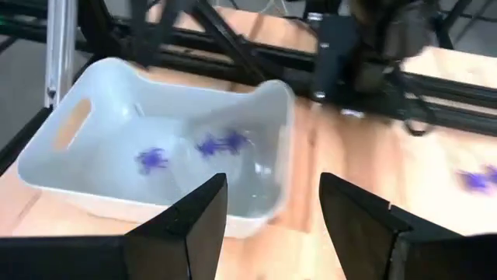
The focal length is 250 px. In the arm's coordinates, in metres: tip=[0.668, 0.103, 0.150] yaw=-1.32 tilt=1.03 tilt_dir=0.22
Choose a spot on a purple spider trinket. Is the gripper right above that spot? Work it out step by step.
Purple spider trinket: pixel (151, 159)
Where the gripper would land: (255, 262)
Gap right in the image ≈ -0.116 m
Gap up in the image ≈ 0.101 m
Image right, in the arm's axes = (cos(yaw), sin(yaw)) = (cos(-1.32), sin(-1.32)) = (0.248, -0.969)
Image up, in the arm's axes = (-sin(yaw), cos(yaw)) = (0.969, 0.248)
Move = gap right * image right + gap up * image up = -0.116 * (0.248, -0.969) + 0.101 * (0.969, 0.248) = (0.069, 0.137) m
Target = tip + move = (0.668, 0.103) + (0.069, 0.137) = (0.737, 0.240) m
Length of the move = sqrt(0.069^2 + 0.137^2) = 0.153 m
Lined up (within 0.02 m)? 0.153 >= 0.02, so no
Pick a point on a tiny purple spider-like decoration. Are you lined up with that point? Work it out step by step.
Tiny purple spider-like decoration: pixel (230, 143)
Where the gripper would land: (255, 262)
Gap right in the image ≈ -0.029 m
Gap up in the image ≈ 0.123 m
Image right, in the arm's axes = (cos(yaw), sin(yaw)) = (cos(-1.32), sin(-1.32)) = (0.248, -0.969)
Image up, in the arm's axes = (-sin(yaw), cos(yaw)) = (0.969, 0.248)
Move = gap right * image right + gap up * image up = -0.029 * (0.248, -0.969) + 0.123 * (0.969, 0.248) = (0.112, 0.059) m
Target = tip + move = (0.668, 0.103) + (0.112, 0.059) = (0.780, 0.162) m
Length of the move = sqrt(0.112^2 + 0.059^2) = 0.127 m
Lined up (within 0.02 m)? 0.127 >= 0.02, so no
